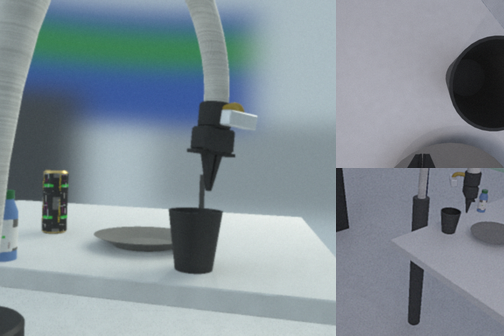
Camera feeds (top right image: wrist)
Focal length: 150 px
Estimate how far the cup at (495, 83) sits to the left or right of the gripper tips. Right: 8.7 centimeters
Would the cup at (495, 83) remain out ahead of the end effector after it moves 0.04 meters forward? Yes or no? Yes
